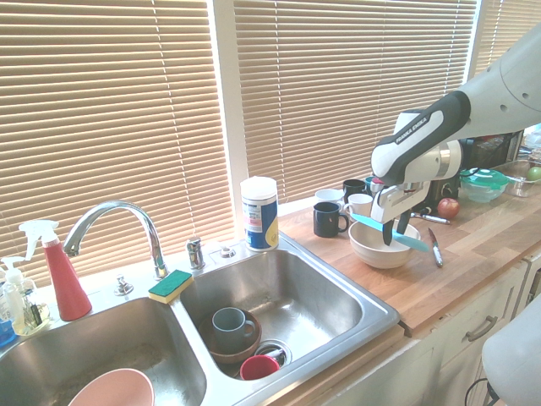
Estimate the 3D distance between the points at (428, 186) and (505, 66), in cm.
46.3
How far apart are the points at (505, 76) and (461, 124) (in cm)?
8.2
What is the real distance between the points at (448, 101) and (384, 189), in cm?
29.1
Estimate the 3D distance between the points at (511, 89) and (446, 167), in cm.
24.1
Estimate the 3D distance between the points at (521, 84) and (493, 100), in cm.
4.3
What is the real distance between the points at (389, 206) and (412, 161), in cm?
19.8
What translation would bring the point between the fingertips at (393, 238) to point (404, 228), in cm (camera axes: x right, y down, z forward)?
3.0, -2.7, 0.0
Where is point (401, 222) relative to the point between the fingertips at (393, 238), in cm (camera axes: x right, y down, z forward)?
2.1, -4.6, 0.1
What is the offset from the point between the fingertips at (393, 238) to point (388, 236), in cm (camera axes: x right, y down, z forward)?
-3.0, -1.2, -4.8
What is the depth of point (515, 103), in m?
0.45
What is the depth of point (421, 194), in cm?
87.4
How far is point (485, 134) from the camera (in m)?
0.51
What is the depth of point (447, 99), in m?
0.51
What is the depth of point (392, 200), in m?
0.80
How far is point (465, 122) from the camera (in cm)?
49.9
